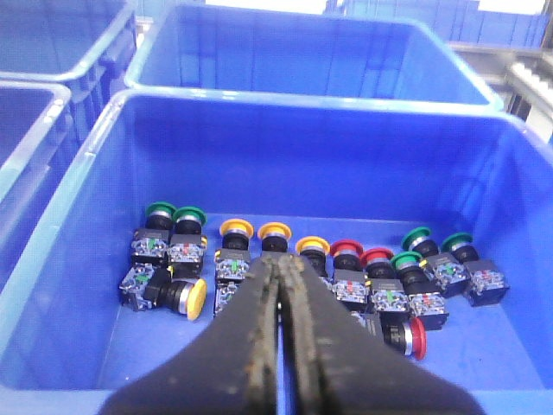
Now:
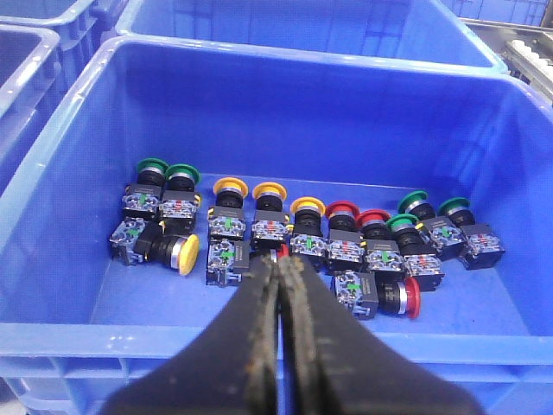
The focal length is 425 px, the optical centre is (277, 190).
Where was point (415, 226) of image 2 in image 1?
[419, 264]
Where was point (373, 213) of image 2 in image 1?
[377, 251]
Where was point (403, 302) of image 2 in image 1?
[409, 343]
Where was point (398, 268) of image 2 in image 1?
[403, 308]
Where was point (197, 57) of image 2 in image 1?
[202, 106]
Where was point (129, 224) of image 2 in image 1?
[138, 270]
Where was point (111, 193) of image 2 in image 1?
[121, 238]
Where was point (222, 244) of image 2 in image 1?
[229, 287]
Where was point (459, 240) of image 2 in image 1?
[463, 277]
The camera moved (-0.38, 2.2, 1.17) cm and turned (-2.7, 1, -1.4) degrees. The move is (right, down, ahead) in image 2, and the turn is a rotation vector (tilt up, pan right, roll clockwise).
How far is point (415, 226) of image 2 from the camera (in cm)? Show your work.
In image 1: (419, 264)
Lens distortion: small
Corrected for the turn = (419, 264) rotated by (2.7, -1, 1.4) degrees = (408, 246)
Parallax in y = 246 − 226 = 20 px
Pixels from centre = 246 − 190 = 56 px
Depth = (focal length × move down − pixels from centre × move ahead) / parallax = (425 × 2.2 − 56 × 1.17) / 20 = (935 − 65.52) / 20 = 869.48 / 20 = 43.5 cm
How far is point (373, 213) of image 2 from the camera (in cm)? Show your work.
In image 1: (377, 251)
Lens distortion: small
Corrected for the turn = (377, 251) rotated by (2.7, -1, 1.4) degrees = (367, 233)
Parallax in y = 233 − 213 = 20 px
Pixels from centre = 233 − 190 = 43 px
Depth = (focal length × move down − pixels from centre × move ahead) / parallax = (425 × 2.2 − 43 × 1.17) / 20 = (935 − 50.31) / 20 = 884.69 / 20 = 44.2 cm
